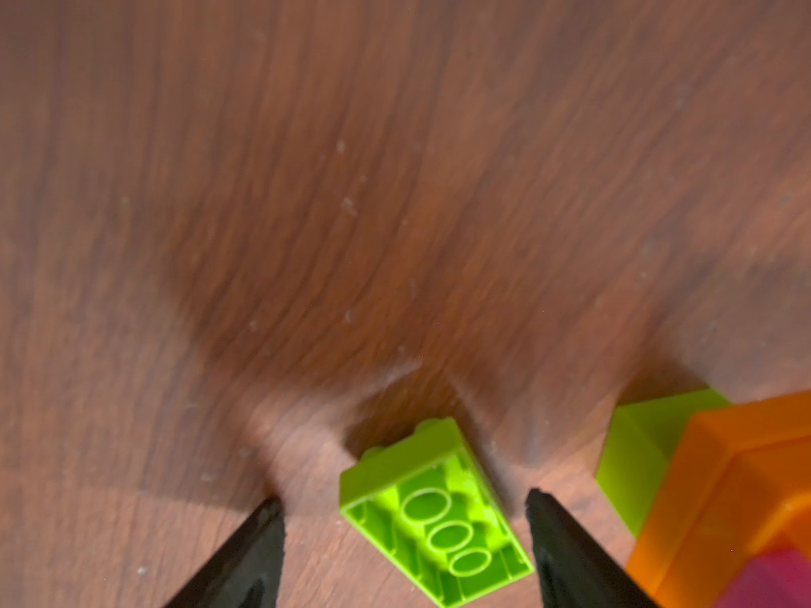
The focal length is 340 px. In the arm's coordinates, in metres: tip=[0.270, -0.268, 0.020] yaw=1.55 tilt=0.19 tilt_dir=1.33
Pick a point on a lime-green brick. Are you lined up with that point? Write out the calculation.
Lime-green brick: at (437, 521)
Spot straight below the gripper: (411, 506)
Gap right in the image ≈ 0.007 m
Gap up in the image ≈ -0.002 m
Image right, in the arm's axes = (cos(yaw), sin(yaw)) = (cos(1.55), sin(1.55)) = (0.021, 1.000)
Image up, in the arm's axes = (-sin(yaw), cos(yaw)) = (-1.000, 0.021)
Move = gap right × image right + gap up × image up = 0.007 × (0.021, 1.000) + (-0.002) × (-1.000, 0.021) = (0.002, 0.007) m
Target = tip + move = (0.270, -0.268) + (0.002, 0.007) = (0.272, -0.261) m
Length of the move = √(0.002² + 0.007²) = 0.007 m
Lined up (within 0.02 m)? 0.007 < 0.02, so yes
